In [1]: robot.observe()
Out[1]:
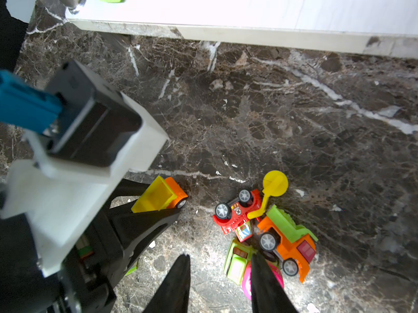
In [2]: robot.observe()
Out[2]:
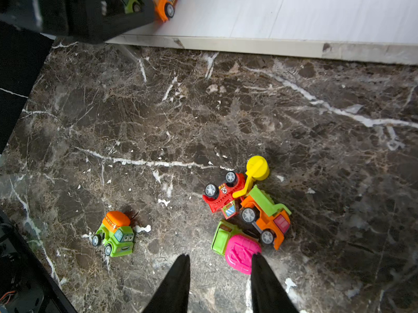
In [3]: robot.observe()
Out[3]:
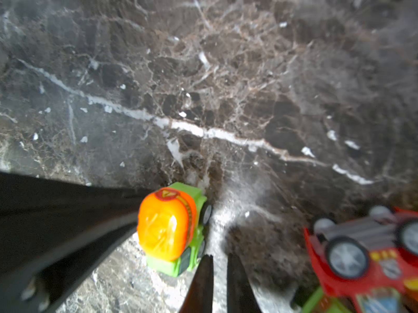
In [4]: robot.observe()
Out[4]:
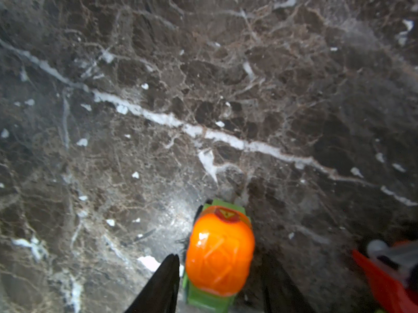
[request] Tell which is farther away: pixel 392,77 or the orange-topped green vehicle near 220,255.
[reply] pixel 392,77
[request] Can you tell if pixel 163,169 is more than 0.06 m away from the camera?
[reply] yes
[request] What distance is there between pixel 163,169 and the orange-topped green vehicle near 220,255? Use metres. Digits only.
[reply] 0.063
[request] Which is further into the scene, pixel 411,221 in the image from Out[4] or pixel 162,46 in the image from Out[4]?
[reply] pixel 162,46 in the image from Out[4]
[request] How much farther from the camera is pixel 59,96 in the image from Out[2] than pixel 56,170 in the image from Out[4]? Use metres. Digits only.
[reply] 0.265
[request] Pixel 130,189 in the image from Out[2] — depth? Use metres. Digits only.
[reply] 0.255
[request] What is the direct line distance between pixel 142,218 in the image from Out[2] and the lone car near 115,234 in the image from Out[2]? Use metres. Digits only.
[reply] 0.033
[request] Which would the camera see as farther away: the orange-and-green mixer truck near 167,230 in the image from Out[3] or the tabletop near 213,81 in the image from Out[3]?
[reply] tabletop
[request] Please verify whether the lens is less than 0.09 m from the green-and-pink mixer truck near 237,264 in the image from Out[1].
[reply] no
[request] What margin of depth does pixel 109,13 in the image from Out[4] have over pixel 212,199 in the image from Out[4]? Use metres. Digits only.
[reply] 0.022
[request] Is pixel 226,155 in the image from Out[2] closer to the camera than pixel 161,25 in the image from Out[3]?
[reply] no
